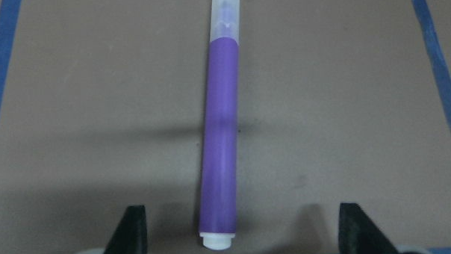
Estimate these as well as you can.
Query: For the TCP to reach the purple pen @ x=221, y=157, what translation is needed in the TCP frame?
Result: Left 0.9 cm, up 2.5 cm, forward 0.6 cm.
